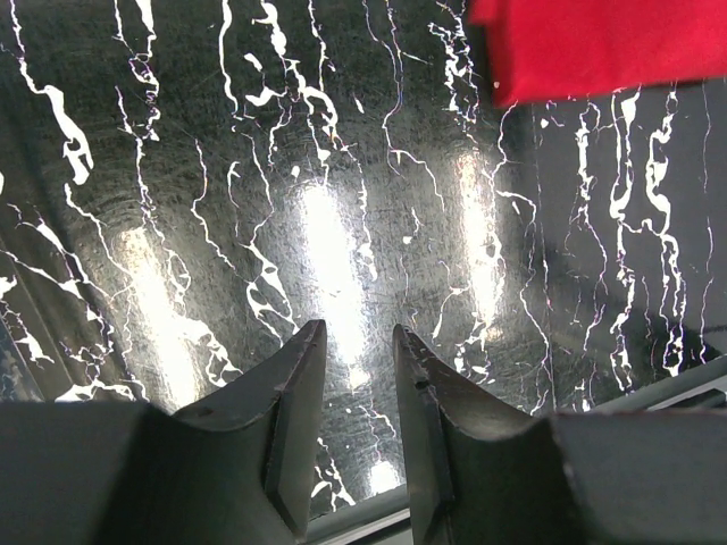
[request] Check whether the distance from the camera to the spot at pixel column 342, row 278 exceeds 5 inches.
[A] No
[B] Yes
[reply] [B]
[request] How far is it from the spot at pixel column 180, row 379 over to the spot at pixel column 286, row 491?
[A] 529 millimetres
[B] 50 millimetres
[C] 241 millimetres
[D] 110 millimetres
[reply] [C]
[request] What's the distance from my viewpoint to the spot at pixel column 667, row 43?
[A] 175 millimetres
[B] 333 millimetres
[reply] [B]
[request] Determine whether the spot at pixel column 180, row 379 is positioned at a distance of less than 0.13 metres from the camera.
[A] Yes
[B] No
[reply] [B]
